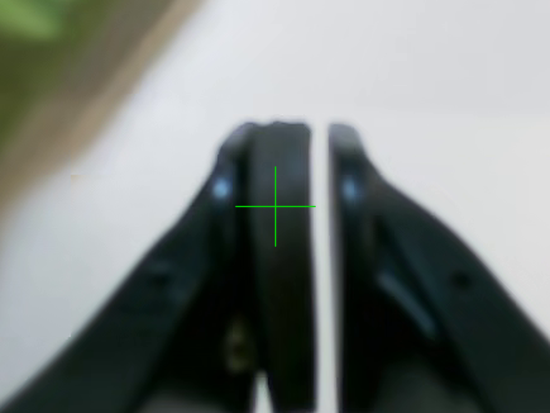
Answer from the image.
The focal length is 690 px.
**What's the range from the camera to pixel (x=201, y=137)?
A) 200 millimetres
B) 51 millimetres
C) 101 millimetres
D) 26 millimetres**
A) 200 millimetres

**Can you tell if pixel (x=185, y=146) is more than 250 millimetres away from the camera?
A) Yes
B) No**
B) No

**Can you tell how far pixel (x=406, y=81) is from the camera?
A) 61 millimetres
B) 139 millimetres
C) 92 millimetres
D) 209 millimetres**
D) 209 millimetres

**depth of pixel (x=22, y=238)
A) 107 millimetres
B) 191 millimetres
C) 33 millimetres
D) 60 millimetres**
B) 191 millimetres

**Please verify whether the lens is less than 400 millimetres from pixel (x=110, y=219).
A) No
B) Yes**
B) Yes

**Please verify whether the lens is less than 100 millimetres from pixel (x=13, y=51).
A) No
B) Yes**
A) No

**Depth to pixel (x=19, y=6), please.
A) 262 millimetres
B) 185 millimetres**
B) 185 millimetres

